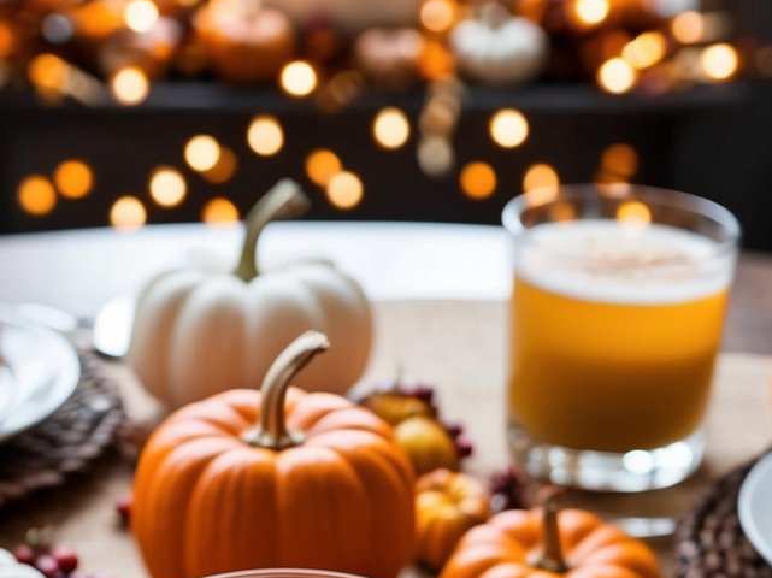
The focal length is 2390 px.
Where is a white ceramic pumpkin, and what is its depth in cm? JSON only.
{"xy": [246, 318], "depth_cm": 79.0}
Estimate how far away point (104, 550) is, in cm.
76.6
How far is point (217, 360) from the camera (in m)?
0.793
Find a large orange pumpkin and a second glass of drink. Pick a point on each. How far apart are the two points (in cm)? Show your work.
Large orange pumpkin: pixel (272, 483), depth ≈ 69.2 cm
Second glass of drink: pixel (614, 332), depth ≈ 78.4 cm
Offset across the image ≈ 12.2 cm
Depth offset = 78.4 - 69.2 = 9.2 cm
Distance = √(offset across the image² + depth offset²) = √(12.2² + 9.2²) = 15.3 cm
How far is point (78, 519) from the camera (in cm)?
78.2
